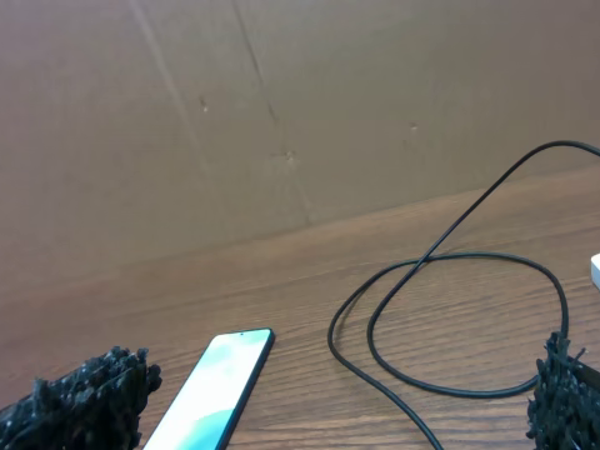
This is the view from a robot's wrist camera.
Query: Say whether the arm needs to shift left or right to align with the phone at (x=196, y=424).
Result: That's left.
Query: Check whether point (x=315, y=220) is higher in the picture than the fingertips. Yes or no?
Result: Yes.
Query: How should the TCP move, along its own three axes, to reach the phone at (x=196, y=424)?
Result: Shift 0.127 m left, 0.226 m down and 0.167 m forward.
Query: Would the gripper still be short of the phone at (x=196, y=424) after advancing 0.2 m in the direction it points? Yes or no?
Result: no
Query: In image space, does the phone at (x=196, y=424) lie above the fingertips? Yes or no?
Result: No.
